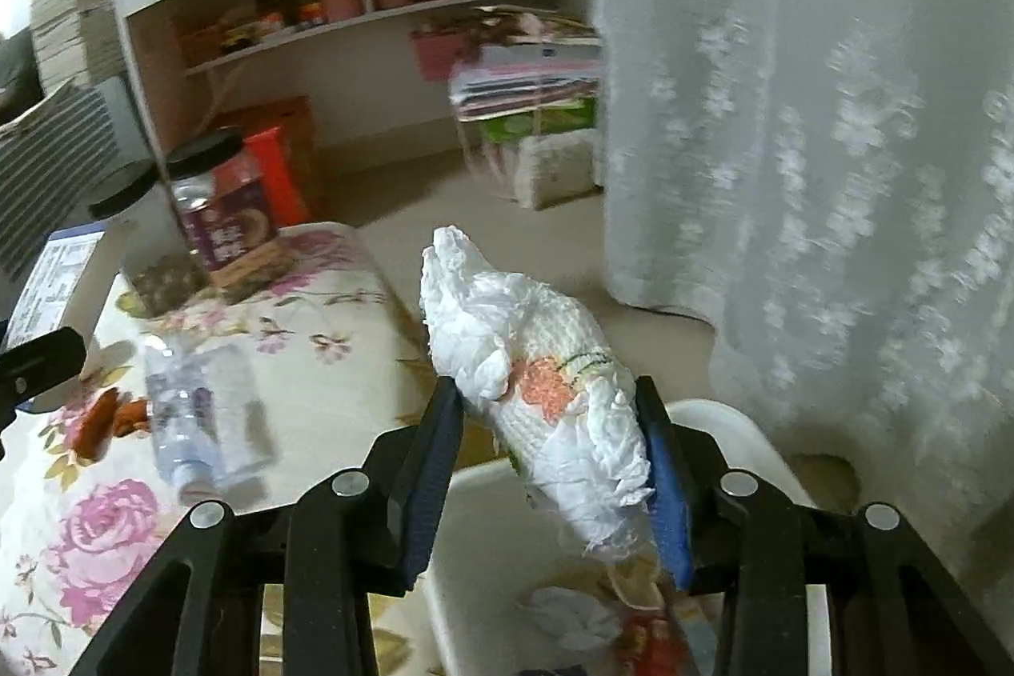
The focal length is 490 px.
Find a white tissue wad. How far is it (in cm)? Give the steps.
Pixel: (532, 362)
Edge pixels: (491, 425), (604, 336)
Size in pixels = sqrt((604 - 491)^2 + (425 - 336)^2) = 144 px
Real size: about 3.3 cm
Distance = focal length * real size / size in pixels = 490 * 3.3 / 144 = 11.2 cm
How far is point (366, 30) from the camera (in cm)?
111.1
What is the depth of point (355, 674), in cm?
3.9
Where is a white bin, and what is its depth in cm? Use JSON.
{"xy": [497, 546], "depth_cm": 33.0}
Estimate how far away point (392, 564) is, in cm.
6.1
